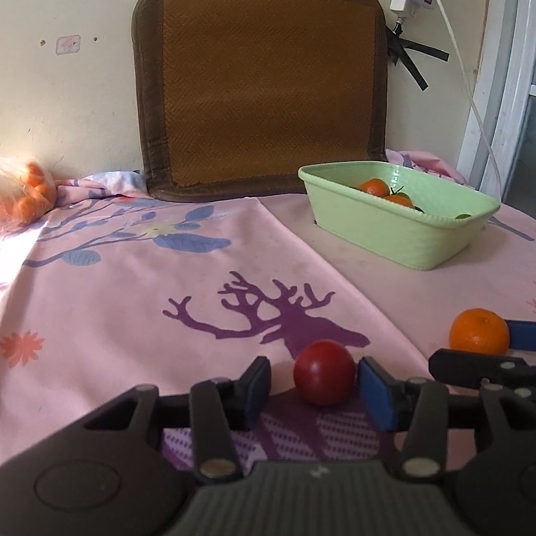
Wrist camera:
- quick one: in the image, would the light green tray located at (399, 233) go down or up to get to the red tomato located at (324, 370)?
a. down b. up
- a. down
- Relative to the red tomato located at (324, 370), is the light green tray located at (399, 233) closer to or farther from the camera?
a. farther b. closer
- a. farther
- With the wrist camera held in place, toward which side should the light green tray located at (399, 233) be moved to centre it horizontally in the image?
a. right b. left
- b. left
